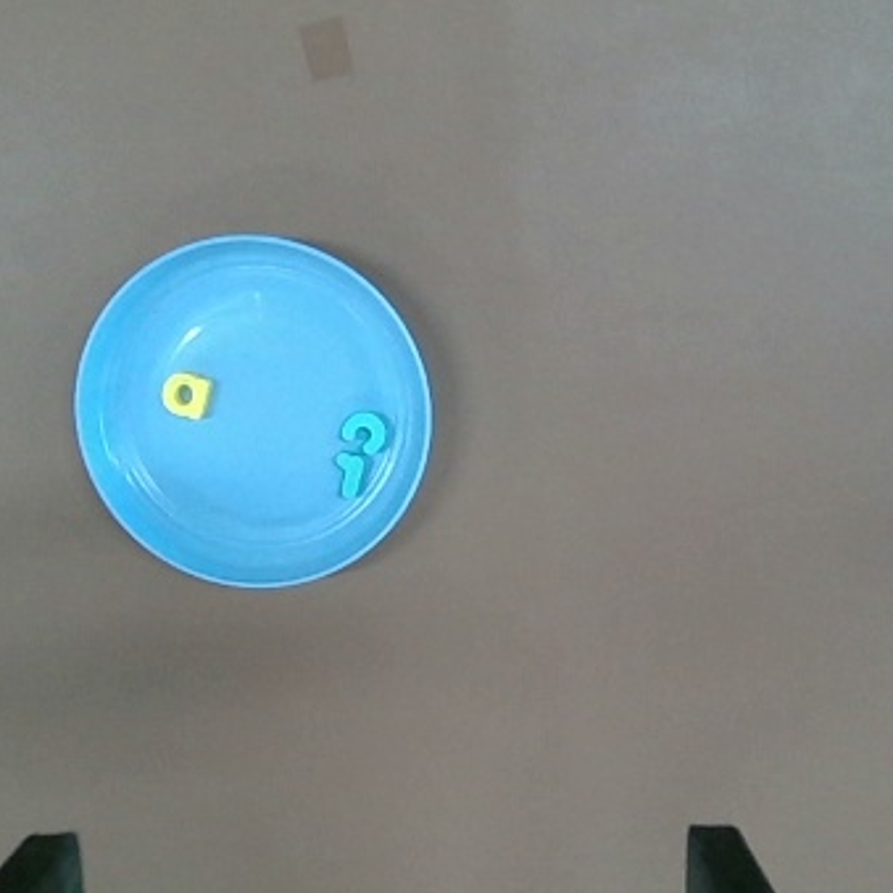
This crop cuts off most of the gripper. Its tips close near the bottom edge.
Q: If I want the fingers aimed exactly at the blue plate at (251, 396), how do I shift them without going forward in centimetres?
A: left: 10.7, up: 6.6
